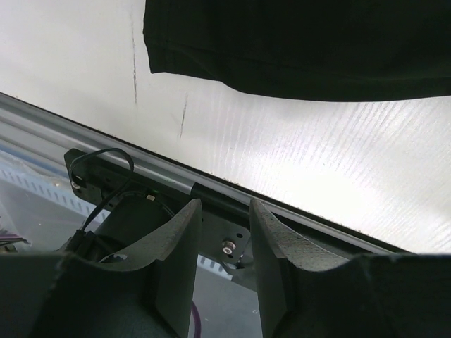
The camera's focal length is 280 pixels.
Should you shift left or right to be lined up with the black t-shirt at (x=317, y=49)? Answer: right
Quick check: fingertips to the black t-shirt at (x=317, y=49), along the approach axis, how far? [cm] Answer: roughly 6.0 centimetres
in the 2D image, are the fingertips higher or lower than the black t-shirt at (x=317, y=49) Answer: lower
